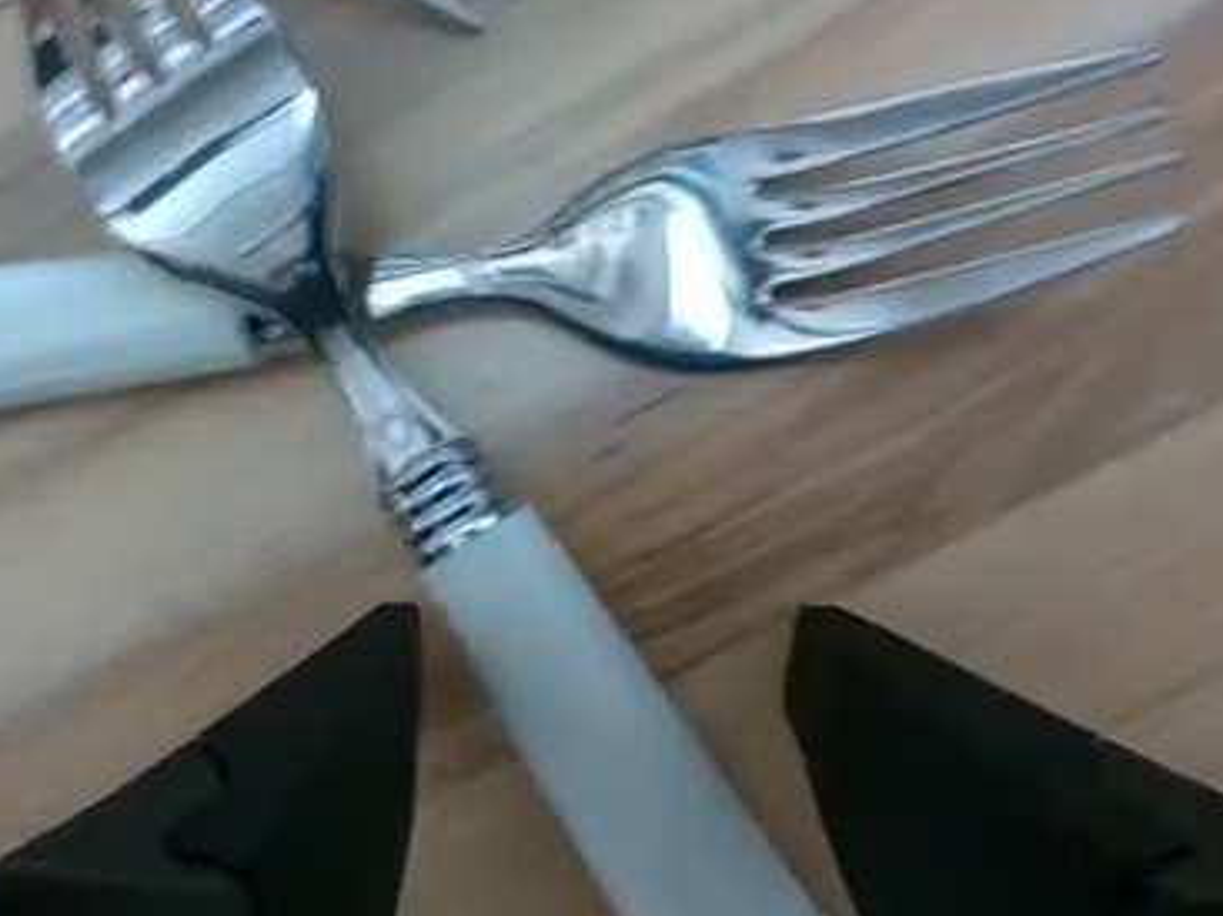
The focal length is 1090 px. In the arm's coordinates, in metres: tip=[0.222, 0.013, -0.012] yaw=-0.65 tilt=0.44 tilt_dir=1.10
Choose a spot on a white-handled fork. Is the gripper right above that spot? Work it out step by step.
White-handled fork: pixel (536, 640)
Where the gripper would land: (612, 653)
Gap right in the picture ≈ -0.007 m
Gap up in the picture ≈ 0.002 m
Picture right, in the arm's axes = (cos(yaw), sin(yaw)) = (cos(-0.65), sin(-0.65)) = (0.796, -0.605)
Picture up, in the arm's axes = (-sin(yaw), cos(yaw)) = (0.605, 0.796)
Move = gap right × picture right + gap up × picture up = -0.007 × (0.796, -0.605) + 0.002 × (0.605, 0.796) = (-0.004, 0.006) m
Goal = tip + move = (0.222, 0.013) + (-0.004, 0.006) = (0.218, 0.019) m
Distance to move = √((-0.004)² + 0.006²) = 0.007 m
Lined up (within 0.02 m)? 0.007 < 0.02, so yes
